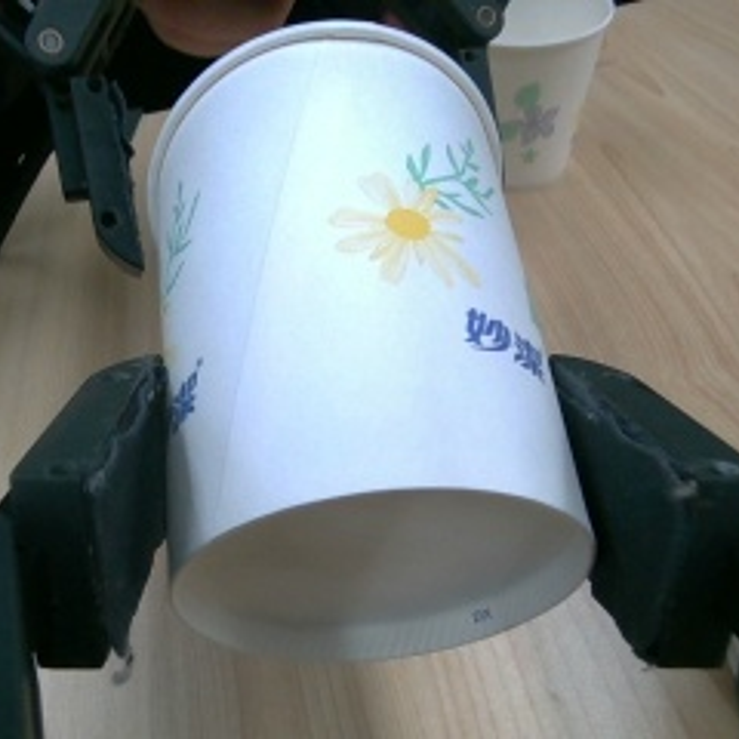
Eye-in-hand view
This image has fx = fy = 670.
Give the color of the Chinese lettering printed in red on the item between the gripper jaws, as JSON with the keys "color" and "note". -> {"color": "blue", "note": "The lettering is blue, not red."}
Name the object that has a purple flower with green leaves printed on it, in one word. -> Cup
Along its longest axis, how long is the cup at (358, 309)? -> 91 millimeters
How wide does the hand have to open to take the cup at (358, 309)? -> 47 millimeters
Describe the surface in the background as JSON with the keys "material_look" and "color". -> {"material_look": "wood grain", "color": "light brown"}
